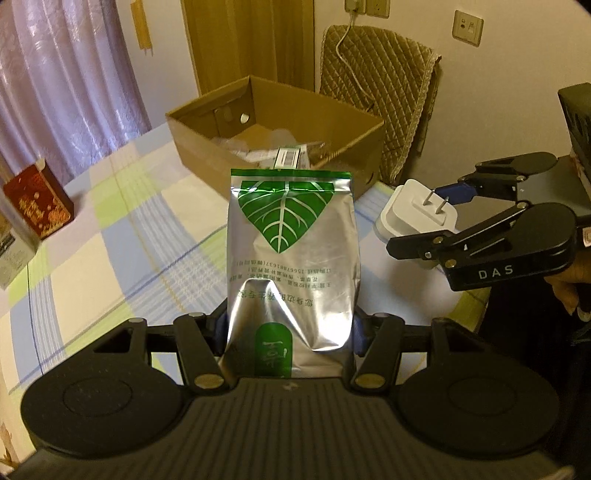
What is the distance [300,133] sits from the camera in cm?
53.7

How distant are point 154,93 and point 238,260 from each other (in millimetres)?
1241

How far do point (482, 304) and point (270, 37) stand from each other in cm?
92.5

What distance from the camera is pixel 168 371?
0.29m

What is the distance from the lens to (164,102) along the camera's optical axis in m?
0.99

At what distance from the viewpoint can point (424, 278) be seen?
0.35 m

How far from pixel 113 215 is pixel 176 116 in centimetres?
22.9

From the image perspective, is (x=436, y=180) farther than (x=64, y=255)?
Yes

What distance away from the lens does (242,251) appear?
0.448 ft

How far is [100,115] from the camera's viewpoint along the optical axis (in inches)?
44.25

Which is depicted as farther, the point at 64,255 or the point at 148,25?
the point at 148,25

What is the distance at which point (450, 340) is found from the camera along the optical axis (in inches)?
3.13

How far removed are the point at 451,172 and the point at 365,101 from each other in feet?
1.24

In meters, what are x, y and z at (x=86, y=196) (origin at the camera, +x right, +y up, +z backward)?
(-0.470, 0.089, -0.507)

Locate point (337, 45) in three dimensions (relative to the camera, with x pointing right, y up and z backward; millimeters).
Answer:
(156, 633, -748)

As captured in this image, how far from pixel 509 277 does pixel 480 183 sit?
110 millimetres

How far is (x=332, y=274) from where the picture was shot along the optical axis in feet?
0.43

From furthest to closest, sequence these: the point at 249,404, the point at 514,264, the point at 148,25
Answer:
the point at 148,25
the point at 514,264
the point at 249,404

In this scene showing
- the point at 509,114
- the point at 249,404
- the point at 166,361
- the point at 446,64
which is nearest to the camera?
the point at 249,404

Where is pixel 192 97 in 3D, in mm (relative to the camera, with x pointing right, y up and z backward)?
(-308, 438, -757)

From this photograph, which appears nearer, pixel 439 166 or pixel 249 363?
pixel 249 363

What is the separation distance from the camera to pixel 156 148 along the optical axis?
23.49 inches
